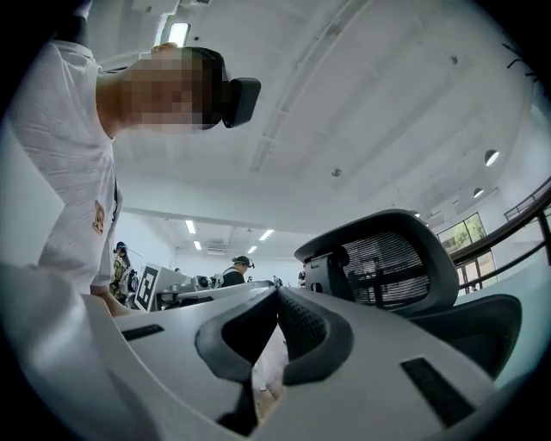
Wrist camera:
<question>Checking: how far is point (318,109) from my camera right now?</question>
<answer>roughly 2.20 m</answer>
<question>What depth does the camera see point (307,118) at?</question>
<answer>roughly 2.35 m</answer>
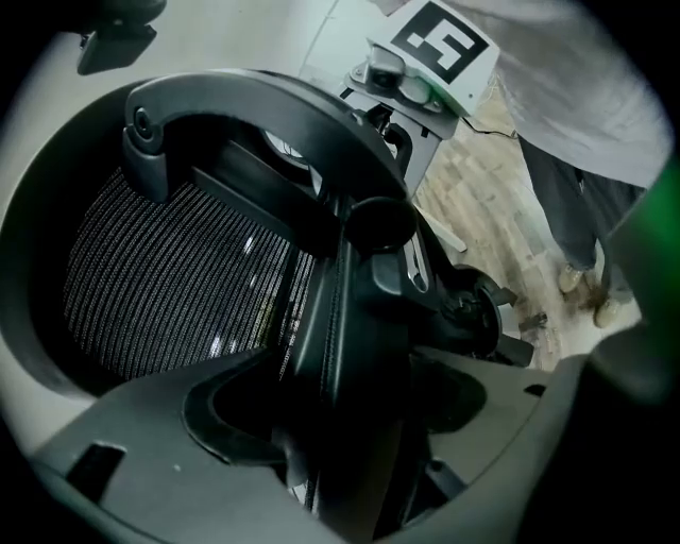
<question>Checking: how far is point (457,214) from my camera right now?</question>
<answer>roughly 1.37 m</answer>
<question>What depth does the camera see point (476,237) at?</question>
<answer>roughly 1.14 m</answer>
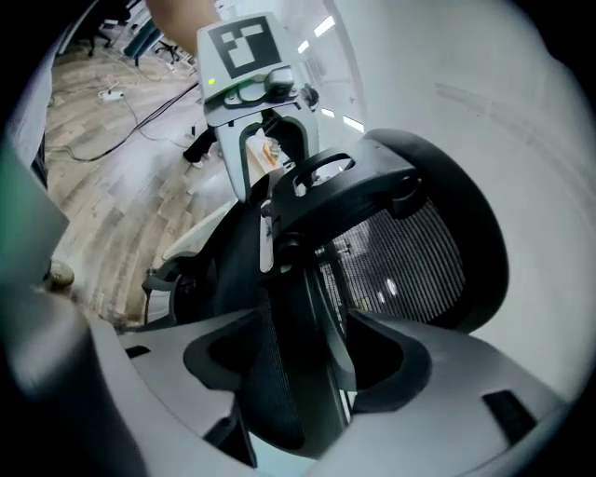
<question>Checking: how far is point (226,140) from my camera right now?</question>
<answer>roughly 0.14 m</answer>
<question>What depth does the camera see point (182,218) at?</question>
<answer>roughly 1.24 m</answer>
